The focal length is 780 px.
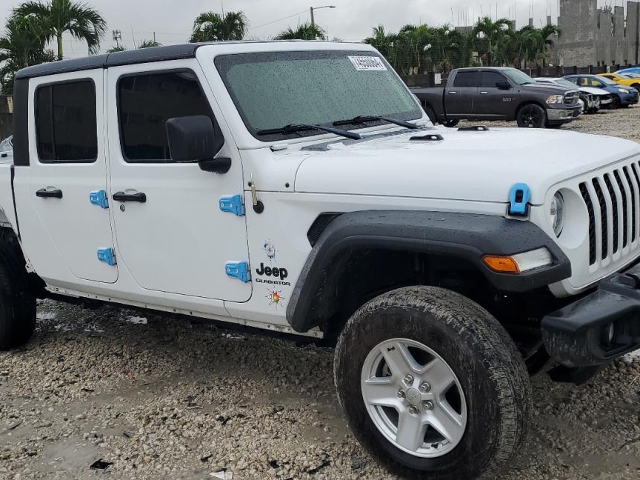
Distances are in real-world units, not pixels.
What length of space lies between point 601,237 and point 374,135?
55.1 inches

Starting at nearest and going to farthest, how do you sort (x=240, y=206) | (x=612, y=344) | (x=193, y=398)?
(x=612, y=344) → (x=240, y=206) → (x=193, y=398)

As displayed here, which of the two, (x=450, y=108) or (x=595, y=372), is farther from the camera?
(x=450, y=108)

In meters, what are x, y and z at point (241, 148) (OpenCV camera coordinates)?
(-0.38, -0.44, 3.73)

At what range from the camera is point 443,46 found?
42.4 metres

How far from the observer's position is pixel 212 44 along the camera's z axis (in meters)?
4.06

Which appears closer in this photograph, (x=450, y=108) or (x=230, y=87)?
(x=230, y=87)

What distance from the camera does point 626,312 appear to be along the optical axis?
2.99 m

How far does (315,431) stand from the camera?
402 cm

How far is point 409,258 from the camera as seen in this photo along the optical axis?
3670 millimetres

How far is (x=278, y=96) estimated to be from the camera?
4.04 metres

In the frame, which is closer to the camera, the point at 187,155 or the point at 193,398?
the point at 187,155

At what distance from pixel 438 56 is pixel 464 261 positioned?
40614 millimetres

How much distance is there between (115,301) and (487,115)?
53.3 ft

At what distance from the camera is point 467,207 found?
307cm

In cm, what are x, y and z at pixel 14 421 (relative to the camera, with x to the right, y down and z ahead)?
(-176, 105, 441)

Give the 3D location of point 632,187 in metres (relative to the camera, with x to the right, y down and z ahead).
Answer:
(1.48, -0.25, 3.69)

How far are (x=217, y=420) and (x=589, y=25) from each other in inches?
3324

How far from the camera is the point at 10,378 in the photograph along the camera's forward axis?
5.12m

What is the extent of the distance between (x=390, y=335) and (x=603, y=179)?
115 cm

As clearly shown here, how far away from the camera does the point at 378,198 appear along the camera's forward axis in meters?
3.29

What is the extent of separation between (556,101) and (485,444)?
16827 mm

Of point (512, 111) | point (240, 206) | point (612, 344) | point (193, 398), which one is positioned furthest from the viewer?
point (512, 111)
